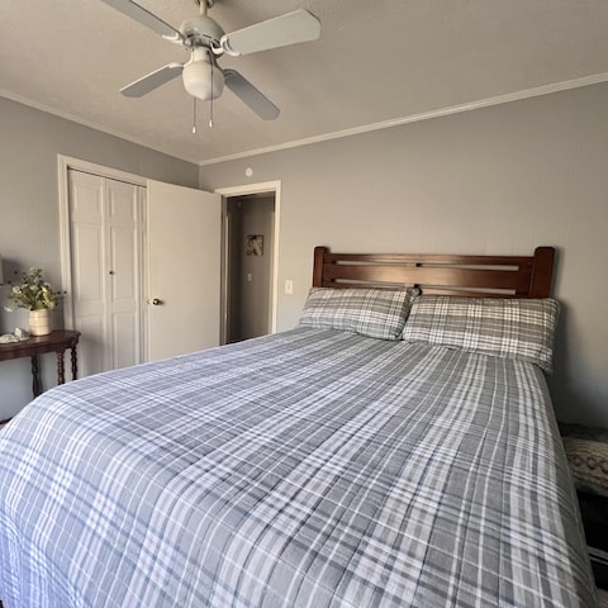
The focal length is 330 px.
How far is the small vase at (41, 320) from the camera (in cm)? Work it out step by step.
Endpoints: (39, 309), (39, 336)
Real size ≈ 18.8 cm
Size in the image = 336 − 309 = 27 px
Distance = focal length × real size ÷ size in the image = 330 × 18.8 ÷ 27 = 229.8 cm
